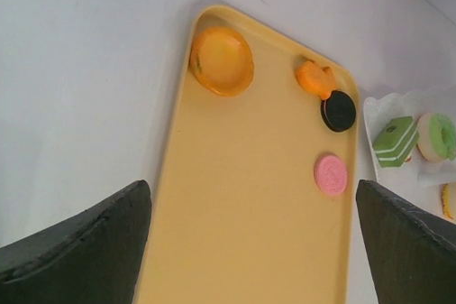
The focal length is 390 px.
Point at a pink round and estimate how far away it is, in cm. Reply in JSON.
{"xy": [331, 177], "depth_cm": 42.5}
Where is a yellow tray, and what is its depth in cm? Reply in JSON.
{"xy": [241, 292], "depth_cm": 34.6}
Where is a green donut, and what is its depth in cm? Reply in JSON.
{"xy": [442, 132], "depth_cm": 53.2}
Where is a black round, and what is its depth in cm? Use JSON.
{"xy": [336, 107], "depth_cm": 44.2}
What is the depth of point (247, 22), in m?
0.389
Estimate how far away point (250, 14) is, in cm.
40.3
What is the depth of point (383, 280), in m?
0.118
